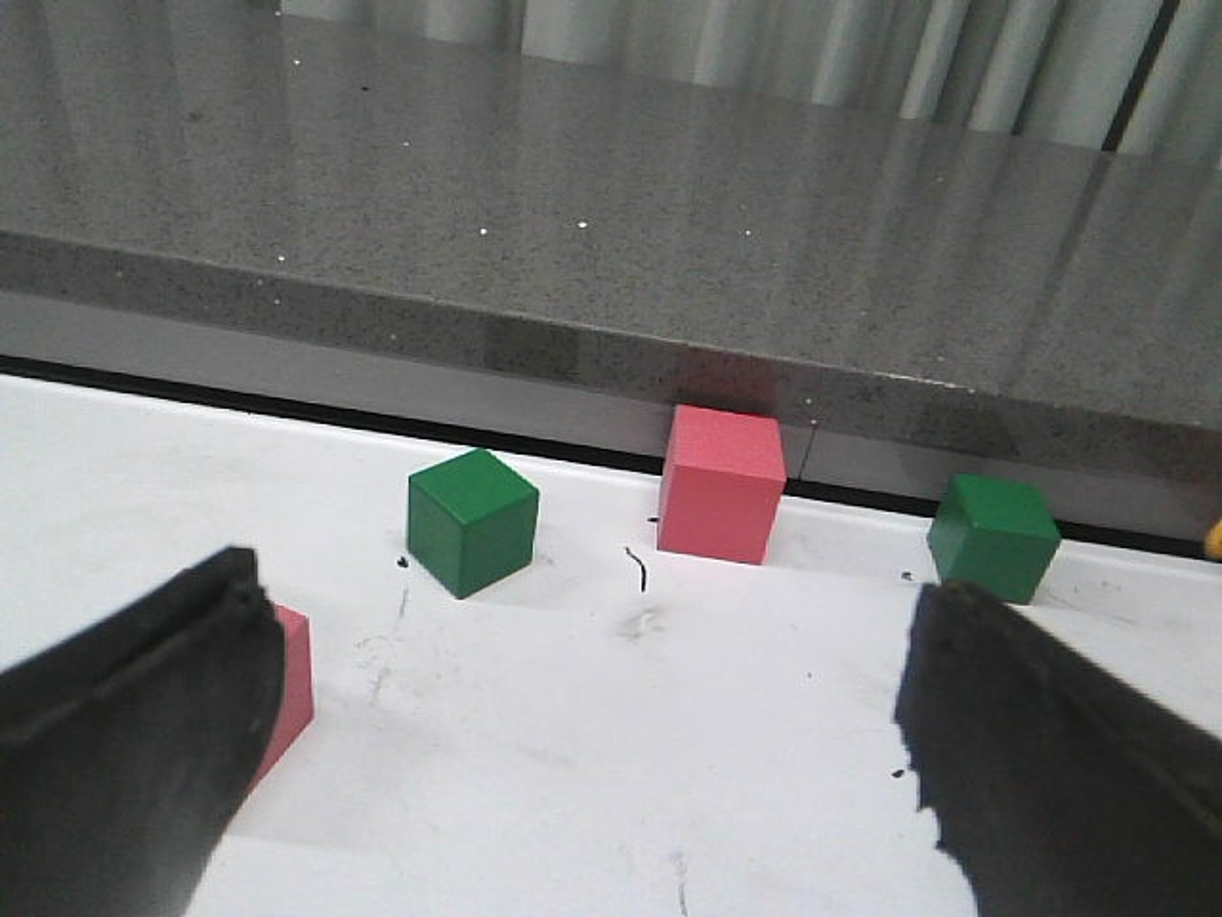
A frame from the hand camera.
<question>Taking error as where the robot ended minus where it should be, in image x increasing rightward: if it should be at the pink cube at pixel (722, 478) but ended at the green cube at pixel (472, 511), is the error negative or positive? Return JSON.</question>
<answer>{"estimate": "negative"}</answer>
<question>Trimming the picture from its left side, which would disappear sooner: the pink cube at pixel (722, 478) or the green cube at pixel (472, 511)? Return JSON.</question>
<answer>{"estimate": "the green cube"}</answer>
